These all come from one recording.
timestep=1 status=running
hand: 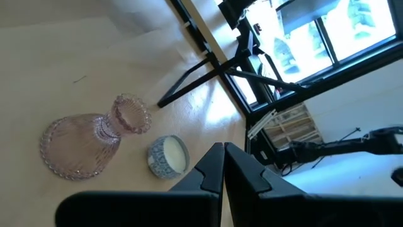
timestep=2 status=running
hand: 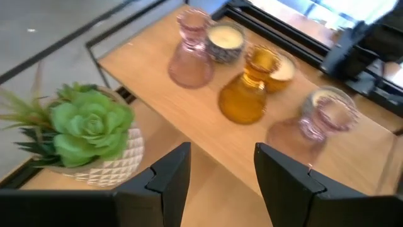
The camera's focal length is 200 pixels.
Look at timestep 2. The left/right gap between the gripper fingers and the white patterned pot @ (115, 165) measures 13.4 centimetres to the left.
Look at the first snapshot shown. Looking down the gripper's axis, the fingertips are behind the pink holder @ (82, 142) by 7.3 centimetres.
